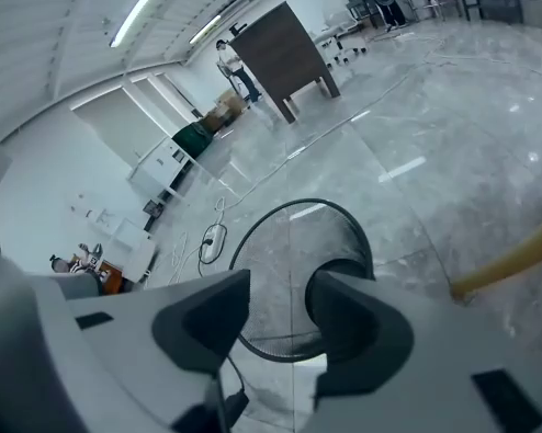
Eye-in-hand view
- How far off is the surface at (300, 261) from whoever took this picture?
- 55.2 cm
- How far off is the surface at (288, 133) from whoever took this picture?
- 114.8 cm
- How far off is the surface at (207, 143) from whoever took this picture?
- 321.9 cm
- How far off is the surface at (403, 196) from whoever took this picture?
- 42.2 cm
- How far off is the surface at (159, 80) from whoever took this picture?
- 318.8 cm
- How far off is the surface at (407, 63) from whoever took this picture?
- 68.6 cm
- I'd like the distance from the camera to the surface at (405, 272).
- 33.6 cm
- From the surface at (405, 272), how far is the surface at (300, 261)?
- 31.5 cm
